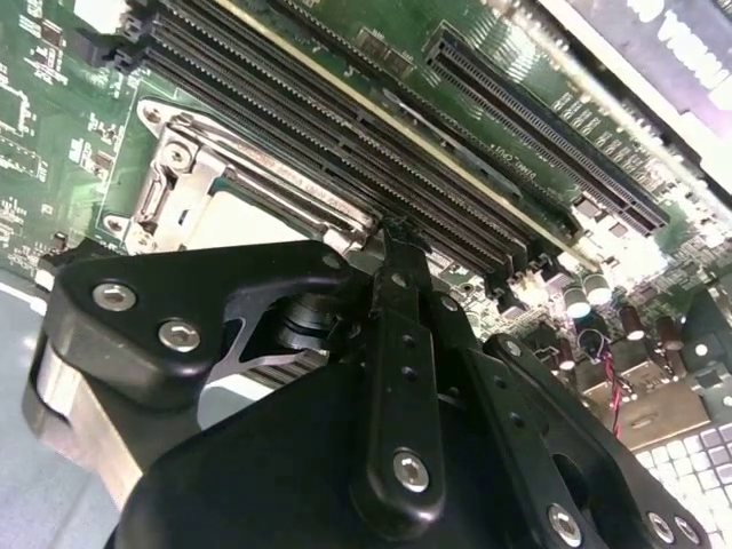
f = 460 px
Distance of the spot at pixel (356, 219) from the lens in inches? 6.3
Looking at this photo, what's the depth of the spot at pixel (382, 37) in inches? 4.7
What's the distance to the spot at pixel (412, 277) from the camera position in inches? 4.9
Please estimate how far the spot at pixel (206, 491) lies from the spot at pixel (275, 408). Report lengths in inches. 0.7
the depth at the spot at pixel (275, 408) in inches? 2.8
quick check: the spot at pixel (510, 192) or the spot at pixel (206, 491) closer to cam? spot at pixel (206, 491)
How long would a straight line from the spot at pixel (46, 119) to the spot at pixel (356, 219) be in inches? 4.2
